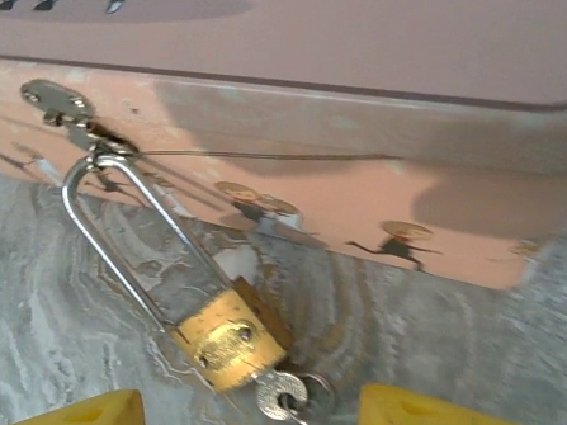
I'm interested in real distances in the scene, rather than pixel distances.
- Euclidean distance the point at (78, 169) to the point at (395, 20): 0.091m
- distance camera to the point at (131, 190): 0.178m
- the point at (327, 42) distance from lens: 0.094m
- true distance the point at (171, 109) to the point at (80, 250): 0.110m
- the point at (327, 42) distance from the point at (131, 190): 0.108m
